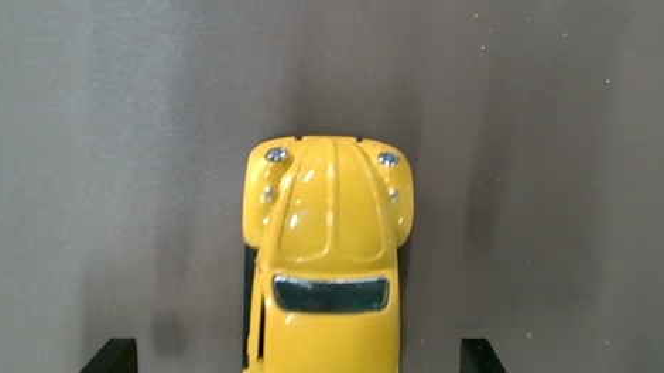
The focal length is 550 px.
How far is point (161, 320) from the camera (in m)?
0.166
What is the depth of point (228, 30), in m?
0.160
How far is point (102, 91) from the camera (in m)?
0.157
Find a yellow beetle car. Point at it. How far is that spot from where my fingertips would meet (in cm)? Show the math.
Where the fingertips would meet: at (300, 348), depth ≈ 16.4 cm
Yellow beetle car: at (328, 202), depth ≈ 14.2 cm
Forward = object depth - fingertip depth = 14.2 - 16.4 = -2.2 cm
Right of the fingertips ≈ 0.9 cm
Down from the fingertips ≈ -4.6 cm
Straight-line distance = √(forward² + right² + down²) = √((-2.2)² + 0.9² + (-4.6)²) = 5.2 cm
